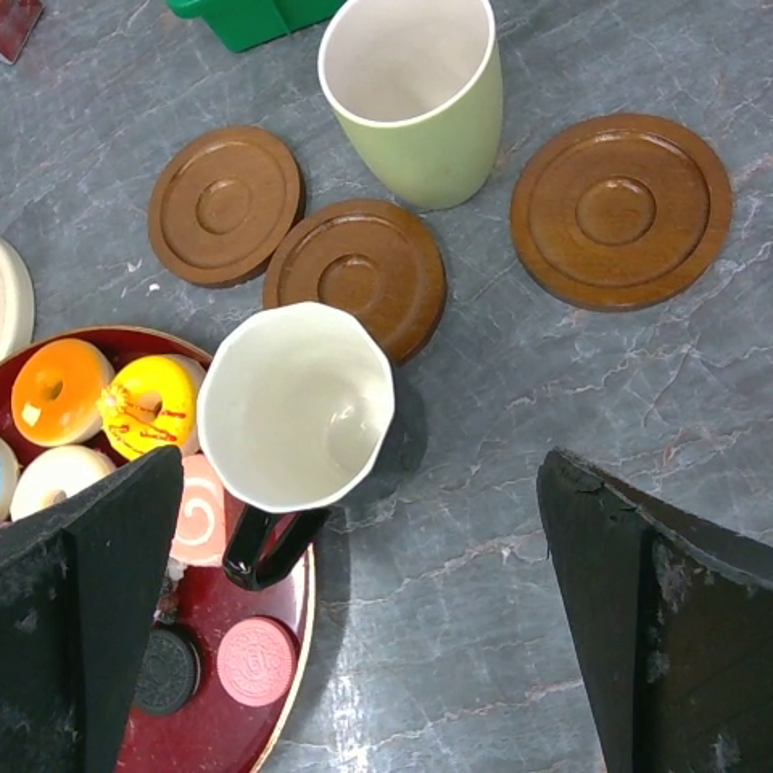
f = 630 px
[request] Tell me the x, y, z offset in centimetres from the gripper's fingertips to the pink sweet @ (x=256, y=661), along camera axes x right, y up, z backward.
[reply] (-5.6, -12.8, -18.5)
